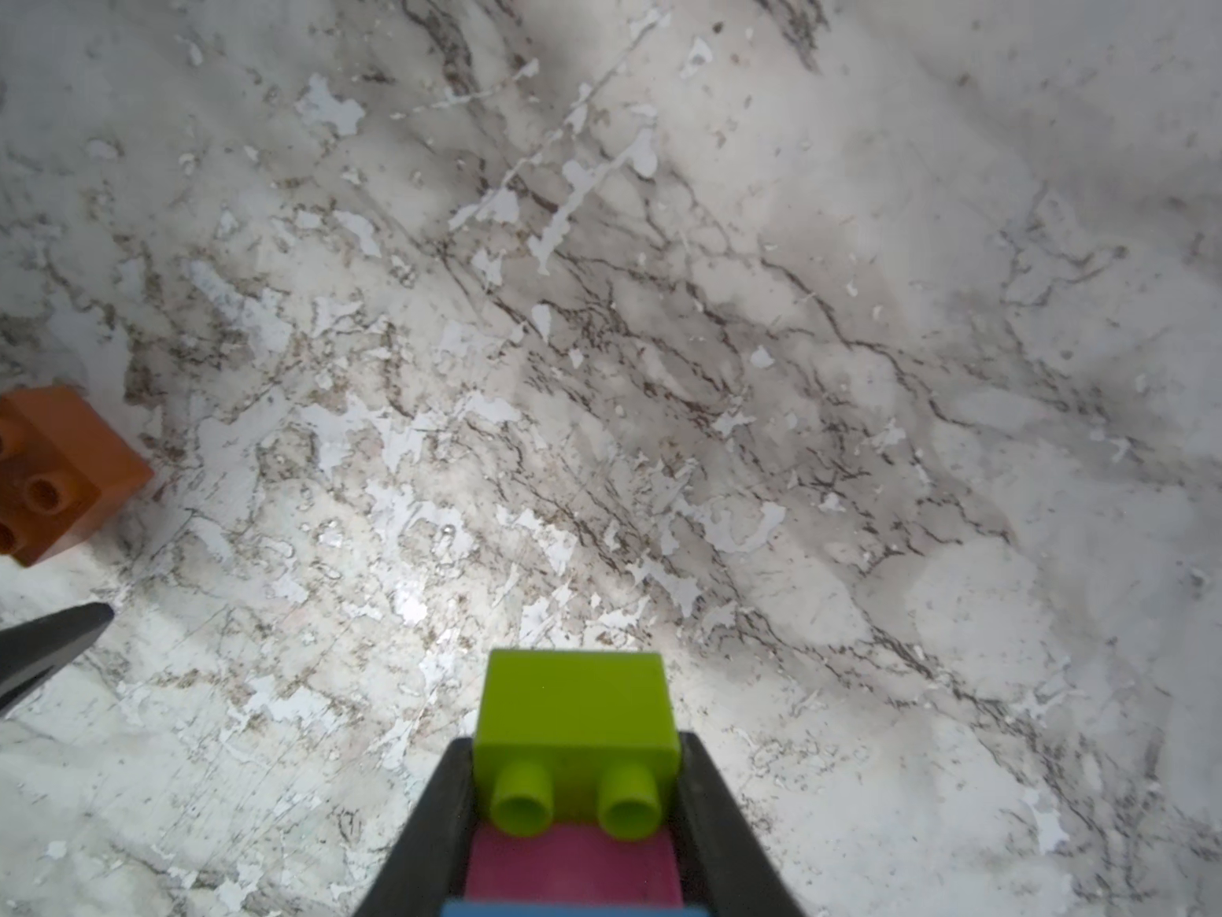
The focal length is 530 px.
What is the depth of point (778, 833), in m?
0.20
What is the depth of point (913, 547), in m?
0.17
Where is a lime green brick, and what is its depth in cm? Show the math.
Location: (579, 745)
Edges: (474, 740), (679, 747)
Apparent size = √((679 - 474)² + (747 - 740)²) = 205 px
Actual size ≈ 3.1 cm
Distance from the camera = focal length · actual size / apparent size = 530 · 3.1 / 205 = 8.0 cm
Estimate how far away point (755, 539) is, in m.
0.17
